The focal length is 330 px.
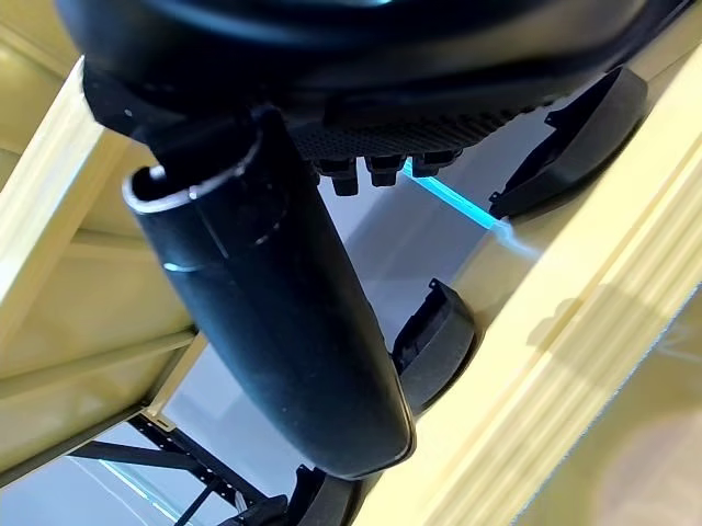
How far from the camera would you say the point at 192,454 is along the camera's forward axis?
0.732 metres

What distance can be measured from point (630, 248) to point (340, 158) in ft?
0.791

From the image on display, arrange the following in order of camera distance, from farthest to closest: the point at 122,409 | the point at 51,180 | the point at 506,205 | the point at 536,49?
the point at 122,409, the point at 506,205, the point at 51,180, the point at 536,49

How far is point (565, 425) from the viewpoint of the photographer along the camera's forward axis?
21.2 cm

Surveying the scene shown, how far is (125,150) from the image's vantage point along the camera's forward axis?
28.8 centimetres

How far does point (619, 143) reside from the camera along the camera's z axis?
1.056ft

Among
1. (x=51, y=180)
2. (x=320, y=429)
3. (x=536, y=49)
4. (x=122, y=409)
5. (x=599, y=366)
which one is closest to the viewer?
(x=536, y=49)

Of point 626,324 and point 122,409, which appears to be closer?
point 626,324

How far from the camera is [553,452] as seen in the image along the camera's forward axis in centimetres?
21.2

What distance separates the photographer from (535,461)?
21.3cm

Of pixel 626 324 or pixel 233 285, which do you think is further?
pixel 626 324

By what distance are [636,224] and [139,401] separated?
0.902m

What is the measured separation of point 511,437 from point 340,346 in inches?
8.10

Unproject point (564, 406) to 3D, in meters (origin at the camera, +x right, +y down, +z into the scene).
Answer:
(0.137, 0.085, 0.213)

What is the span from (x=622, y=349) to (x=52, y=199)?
0.432 meters

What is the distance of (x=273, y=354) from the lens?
6.6cm

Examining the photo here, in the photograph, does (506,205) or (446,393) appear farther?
(506,205)

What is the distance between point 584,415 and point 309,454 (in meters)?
0.208

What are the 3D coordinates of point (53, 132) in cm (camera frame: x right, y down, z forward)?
(-24.2, -11.5, 26.8)

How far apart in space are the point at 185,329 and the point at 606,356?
76.5 centimetres

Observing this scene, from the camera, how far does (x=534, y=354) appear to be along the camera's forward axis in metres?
0.233

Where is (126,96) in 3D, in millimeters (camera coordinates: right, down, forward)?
(-32, -25, 48)

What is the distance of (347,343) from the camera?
0.069m
